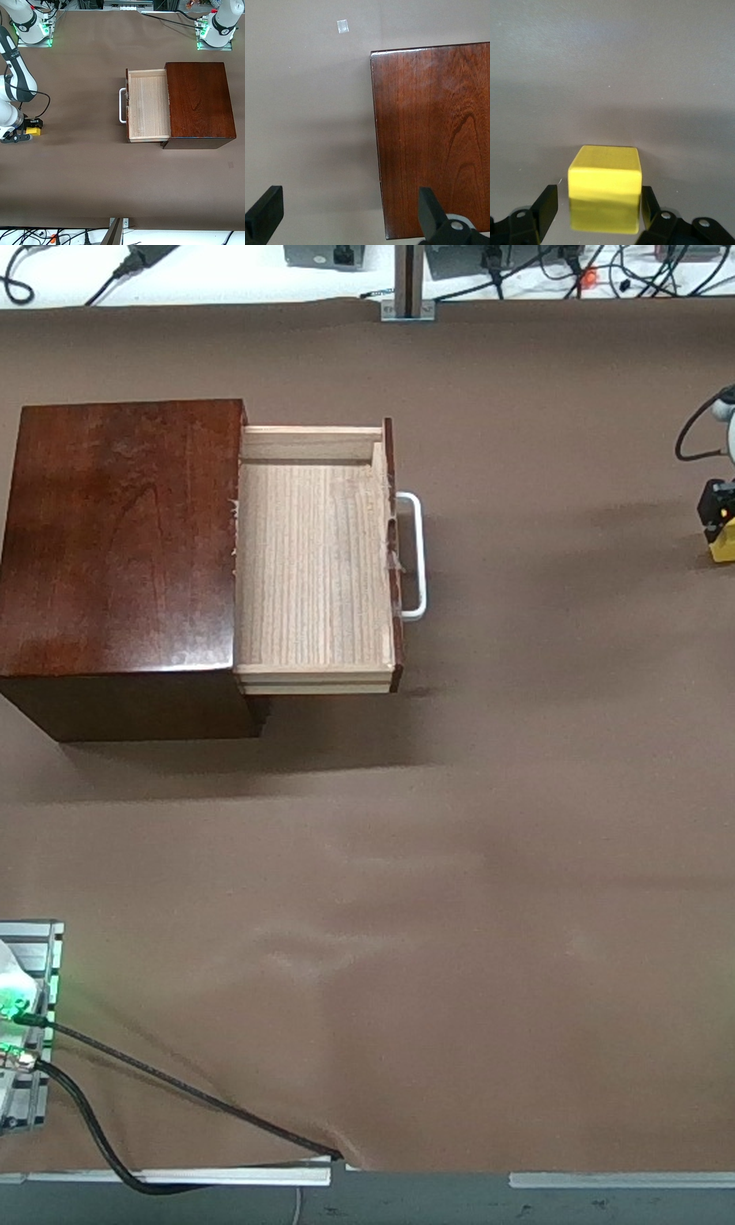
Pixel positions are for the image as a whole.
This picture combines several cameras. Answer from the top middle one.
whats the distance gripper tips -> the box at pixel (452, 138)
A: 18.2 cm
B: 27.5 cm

B

